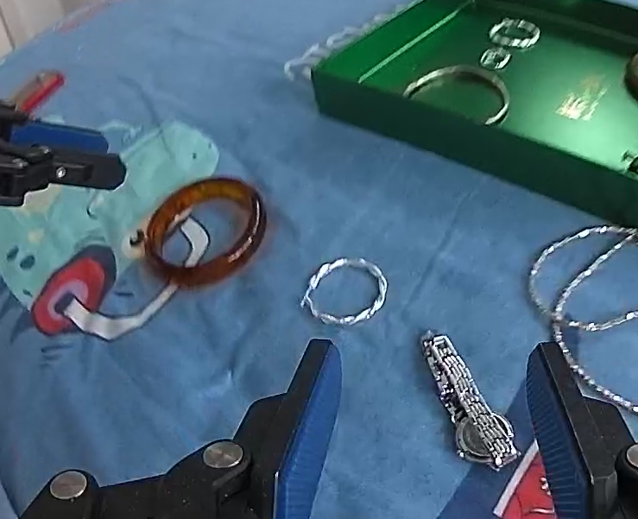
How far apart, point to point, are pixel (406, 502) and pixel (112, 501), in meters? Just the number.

0.146

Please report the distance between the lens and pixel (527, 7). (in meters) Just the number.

0.406

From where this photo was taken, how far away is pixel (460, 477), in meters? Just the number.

0.192

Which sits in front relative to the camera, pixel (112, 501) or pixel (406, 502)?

pixel (112, 501)

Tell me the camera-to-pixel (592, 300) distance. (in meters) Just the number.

0.220

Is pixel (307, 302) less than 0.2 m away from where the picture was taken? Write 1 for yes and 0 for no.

0

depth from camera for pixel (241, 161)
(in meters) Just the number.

0.344

